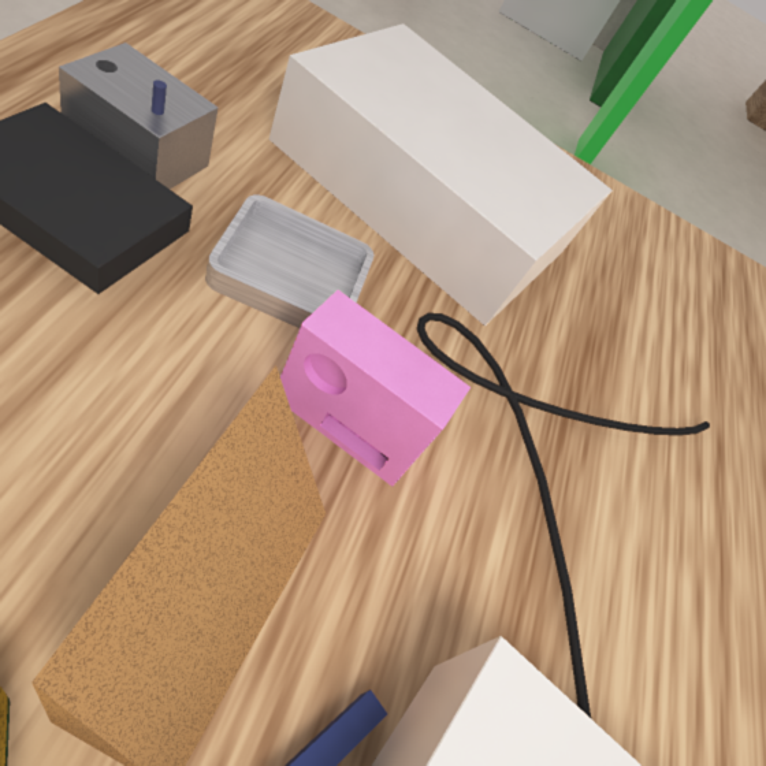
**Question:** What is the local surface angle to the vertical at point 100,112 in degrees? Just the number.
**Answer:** 0

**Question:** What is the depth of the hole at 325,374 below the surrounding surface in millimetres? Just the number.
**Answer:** 5

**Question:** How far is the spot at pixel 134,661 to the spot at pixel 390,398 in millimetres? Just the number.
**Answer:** 140

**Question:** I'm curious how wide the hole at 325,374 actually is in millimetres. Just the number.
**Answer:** 24

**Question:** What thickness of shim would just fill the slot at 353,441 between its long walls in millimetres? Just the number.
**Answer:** 14

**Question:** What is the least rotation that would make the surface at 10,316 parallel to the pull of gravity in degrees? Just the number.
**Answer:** 90

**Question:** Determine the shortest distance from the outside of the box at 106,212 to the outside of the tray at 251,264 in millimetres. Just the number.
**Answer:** 21

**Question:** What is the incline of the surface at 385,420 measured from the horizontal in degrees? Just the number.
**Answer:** 90

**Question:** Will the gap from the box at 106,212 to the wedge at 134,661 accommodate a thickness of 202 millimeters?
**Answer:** no

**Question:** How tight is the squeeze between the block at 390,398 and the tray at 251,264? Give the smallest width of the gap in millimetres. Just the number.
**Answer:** 21

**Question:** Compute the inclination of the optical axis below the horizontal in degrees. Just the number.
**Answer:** 50

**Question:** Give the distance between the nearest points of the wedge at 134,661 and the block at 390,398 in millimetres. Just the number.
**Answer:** 34

